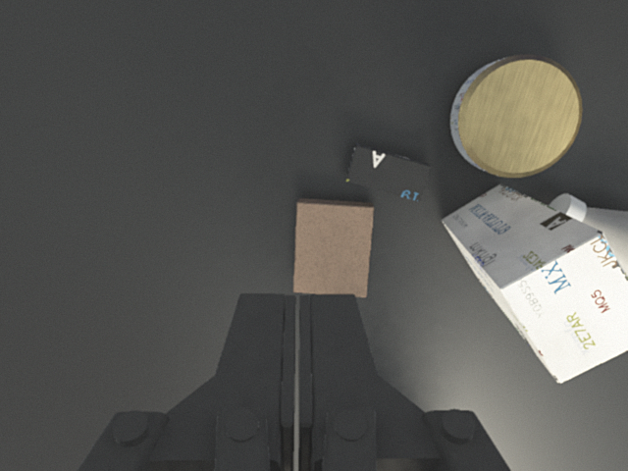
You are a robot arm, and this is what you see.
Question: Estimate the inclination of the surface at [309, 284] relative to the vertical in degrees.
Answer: 90

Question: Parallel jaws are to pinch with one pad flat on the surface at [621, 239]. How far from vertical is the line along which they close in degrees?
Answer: 24

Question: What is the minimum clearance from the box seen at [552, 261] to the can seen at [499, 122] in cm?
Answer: 0.9

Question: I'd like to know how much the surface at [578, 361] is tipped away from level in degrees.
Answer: 0

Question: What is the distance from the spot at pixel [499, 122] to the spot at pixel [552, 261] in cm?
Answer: 13.5

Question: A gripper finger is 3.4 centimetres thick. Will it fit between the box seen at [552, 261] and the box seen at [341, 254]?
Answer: Yep.

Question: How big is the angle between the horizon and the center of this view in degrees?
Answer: 74

